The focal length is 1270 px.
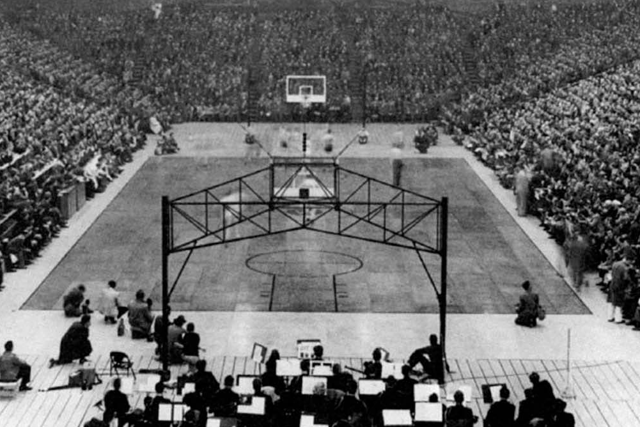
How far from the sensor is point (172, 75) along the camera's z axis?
6687 cm

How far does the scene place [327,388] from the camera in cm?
2028

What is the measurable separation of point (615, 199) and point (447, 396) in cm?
1270

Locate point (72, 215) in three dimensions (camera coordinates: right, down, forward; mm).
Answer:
(-7817, 55, 39906)

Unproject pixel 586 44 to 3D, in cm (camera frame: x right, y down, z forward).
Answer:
(1377, -875, 6610)

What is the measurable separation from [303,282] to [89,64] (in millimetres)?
39688

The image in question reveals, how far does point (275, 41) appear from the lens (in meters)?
70.5

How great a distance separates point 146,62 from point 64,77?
7769 mm

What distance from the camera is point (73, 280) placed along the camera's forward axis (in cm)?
3165

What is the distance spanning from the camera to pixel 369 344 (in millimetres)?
26393

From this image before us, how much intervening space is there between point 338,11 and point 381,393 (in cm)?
5687

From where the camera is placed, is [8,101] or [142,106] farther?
[142,106]

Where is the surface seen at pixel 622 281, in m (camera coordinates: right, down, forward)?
(6.58, 1.48, 28.10)

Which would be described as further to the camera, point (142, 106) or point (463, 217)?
point (142, 106)

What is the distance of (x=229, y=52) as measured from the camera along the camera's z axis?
6950 cm

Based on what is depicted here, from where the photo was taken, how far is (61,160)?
4264cm

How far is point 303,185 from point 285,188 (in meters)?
4.58

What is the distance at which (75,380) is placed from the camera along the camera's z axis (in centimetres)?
2323

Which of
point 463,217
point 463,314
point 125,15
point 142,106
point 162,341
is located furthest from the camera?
point 125,15

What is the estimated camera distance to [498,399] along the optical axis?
23.0 meters

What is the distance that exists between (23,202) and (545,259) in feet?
46.7

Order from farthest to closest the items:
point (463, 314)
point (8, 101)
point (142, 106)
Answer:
1. point (142, 106)
2. point (8, 101)
3. point (463, 314)
